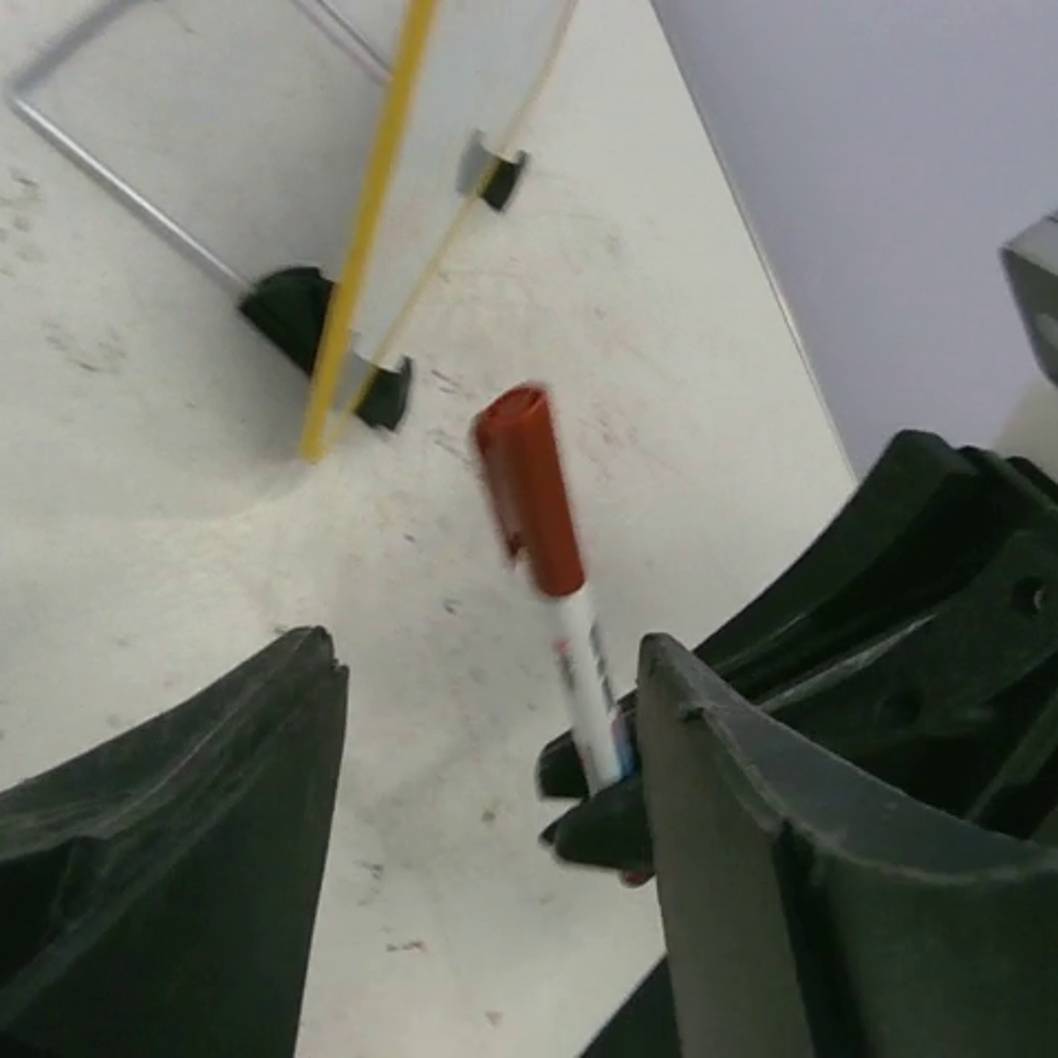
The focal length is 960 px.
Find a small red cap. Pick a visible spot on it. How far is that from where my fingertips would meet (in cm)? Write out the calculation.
Where the fingertips would meet: pixel (482, 649), depth ~ 14.9 cm
Small red cap: pixel (516, 446), depth ~ 15.9 cm
Forward = object depth - fingertip depth = 15.9 - 14.9 = 1.0 cm
Right of the fingertips ~ 0.5 cm
Down from the fingertips ~ -3.3 cm
Straight-line distance = sqrt(forward**2 + right**2 + down**2) = sqrt(1.0**2 + 0.5**2 + (-3.3)**2) = 3.5 cm
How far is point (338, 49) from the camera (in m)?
0.427
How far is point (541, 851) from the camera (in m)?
0.379
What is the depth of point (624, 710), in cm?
22.1
